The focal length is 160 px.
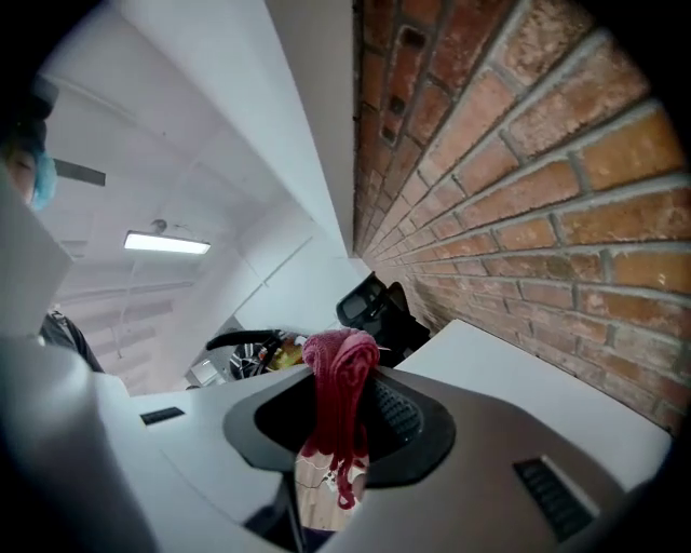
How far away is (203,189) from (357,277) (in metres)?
2.60

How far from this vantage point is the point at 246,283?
111.28 inches

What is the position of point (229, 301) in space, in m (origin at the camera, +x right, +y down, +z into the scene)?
(-2.171, 0.317, 2.846)

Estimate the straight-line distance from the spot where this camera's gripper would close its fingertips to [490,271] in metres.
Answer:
0.39

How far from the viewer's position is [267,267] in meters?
2.80

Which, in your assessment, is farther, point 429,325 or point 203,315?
point 203,315

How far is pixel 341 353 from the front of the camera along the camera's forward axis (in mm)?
87

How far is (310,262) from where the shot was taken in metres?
2.76

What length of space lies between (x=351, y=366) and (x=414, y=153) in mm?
366

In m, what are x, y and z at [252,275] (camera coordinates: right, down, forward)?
(-1.635, -0.179, 2.819)

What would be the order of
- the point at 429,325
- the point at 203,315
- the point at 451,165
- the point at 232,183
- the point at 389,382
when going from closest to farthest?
the point at 389,382
the point at 451,165
the point at 429,325
the point at 232,183
the point at 203,315

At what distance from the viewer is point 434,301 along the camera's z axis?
2.594 ft

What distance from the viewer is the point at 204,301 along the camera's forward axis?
9.417ft

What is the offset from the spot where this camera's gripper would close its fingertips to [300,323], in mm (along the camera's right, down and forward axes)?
(-690, 613, 2686)

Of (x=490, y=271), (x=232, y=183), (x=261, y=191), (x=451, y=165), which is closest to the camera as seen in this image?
(x=451, y=165)

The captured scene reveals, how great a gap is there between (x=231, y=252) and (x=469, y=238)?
3551mm

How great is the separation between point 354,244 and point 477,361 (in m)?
1.77

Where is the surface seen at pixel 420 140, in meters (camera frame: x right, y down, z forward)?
(0.138, -0.250, 0.212)

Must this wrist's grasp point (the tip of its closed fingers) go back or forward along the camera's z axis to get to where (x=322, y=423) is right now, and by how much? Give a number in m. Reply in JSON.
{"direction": "back", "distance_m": 0.022}

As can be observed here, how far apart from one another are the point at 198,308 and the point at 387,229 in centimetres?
401.7

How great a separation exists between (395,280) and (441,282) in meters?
0.79

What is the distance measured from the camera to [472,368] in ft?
1.25

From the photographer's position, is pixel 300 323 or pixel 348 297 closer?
pixel 348 297

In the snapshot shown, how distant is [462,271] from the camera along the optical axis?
0.39m

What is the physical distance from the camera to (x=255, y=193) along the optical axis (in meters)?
2.37

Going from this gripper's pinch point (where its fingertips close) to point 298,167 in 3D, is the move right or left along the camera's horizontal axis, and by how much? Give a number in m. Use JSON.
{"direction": "left", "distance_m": 0.124}

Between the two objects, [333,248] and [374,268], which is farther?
[333,248]
